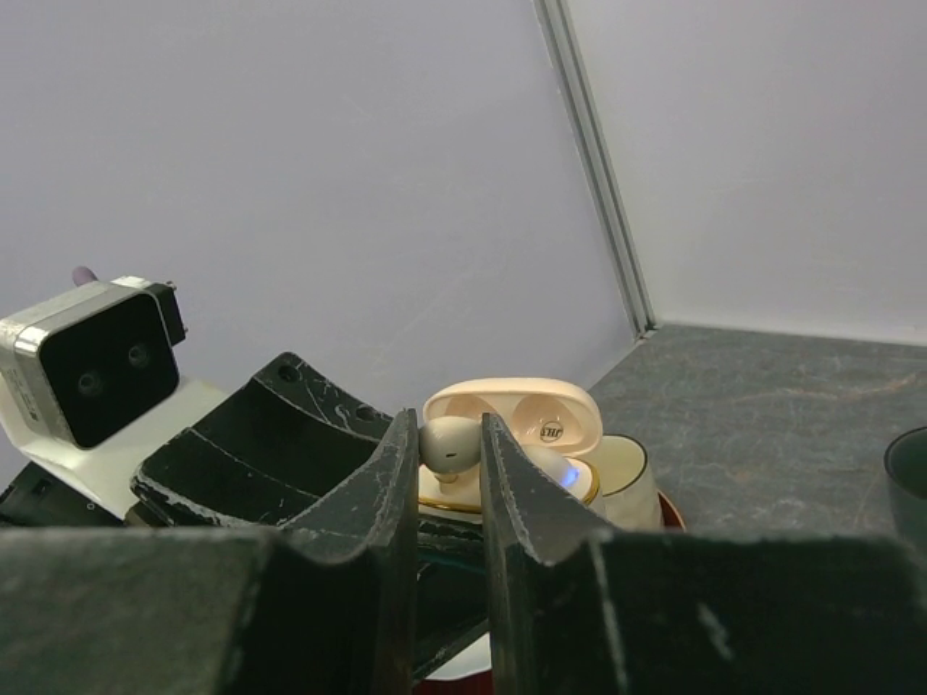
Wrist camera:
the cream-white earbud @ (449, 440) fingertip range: 0.9 cm
